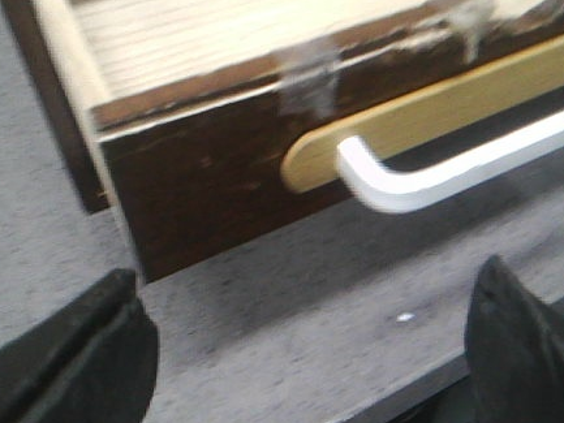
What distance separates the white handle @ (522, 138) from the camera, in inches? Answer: 8.8
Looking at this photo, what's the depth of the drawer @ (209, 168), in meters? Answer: 0.205
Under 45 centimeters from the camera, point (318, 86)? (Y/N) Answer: Y.
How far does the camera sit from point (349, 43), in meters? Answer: 0.199
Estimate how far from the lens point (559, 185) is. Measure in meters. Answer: 0.396
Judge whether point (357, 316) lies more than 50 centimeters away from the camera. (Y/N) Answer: N.
